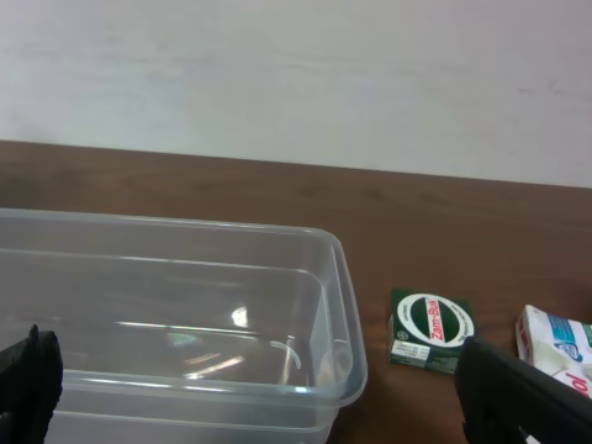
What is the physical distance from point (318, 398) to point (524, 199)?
0.493 m

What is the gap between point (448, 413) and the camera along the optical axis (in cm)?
27.6

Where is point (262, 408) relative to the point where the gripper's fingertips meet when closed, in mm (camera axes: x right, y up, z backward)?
(-7, -54, -93)

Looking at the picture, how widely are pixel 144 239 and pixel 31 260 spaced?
89 millimetres

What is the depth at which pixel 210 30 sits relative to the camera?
20.07 inches

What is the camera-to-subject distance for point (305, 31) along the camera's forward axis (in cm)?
50.5

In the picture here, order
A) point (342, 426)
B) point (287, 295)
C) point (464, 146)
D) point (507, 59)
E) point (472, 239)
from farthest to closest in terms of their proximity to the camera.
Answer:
point (464, 146), point (507, 59), point (472, 239), point (287, 295), point (342, 426)

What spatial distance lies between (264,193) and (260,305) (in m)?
0.242

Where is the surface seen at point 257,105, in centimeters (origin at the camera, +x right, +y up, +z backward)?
(-5.6, 16.4, -55.8)

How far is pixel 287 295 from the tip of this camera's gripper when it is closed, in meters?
0.200

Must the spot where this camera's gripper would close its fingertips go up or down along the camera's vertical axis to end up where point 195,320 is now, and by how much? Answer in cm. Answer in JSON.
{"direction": "down", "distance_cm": 4.2}

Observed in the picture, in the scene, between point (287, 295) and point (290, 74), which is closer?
point (287, 295)

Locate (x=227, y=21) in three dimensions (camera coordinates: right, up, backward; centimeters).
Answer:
(-8.8, 25.7, -50.4)

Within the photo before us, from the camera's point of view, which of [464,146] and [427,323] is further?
[464,146]

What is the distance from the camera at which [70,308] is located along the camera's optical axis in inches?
11.74

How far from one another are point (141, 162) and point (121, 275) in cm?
33.0

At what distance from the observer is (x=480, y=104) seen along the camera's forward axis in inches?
21.35

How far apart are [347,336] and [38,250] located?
8.70 inches

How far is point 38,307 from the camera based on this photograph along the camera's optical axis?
0.971ft

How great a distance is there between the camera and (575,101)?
535mm

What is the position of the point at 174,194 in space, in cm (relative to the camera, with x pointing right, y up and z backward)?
(-15.5, 3.5, -49.8)

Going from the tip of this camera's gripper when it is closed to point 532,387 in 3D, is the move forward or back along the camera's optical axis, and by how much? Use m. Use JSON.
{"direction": "back", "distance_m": 0.020}

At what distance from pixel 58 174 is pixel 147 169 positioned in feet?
0.392

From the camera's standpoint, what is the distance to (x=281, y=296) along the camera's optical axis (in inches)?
11.62

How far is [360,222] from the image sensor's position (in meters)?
0.475

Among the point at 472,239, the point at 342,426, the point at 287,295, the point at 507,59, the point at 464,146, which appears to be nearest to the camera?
the point at 342,426

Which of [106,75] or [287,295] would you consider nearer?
[287,295]
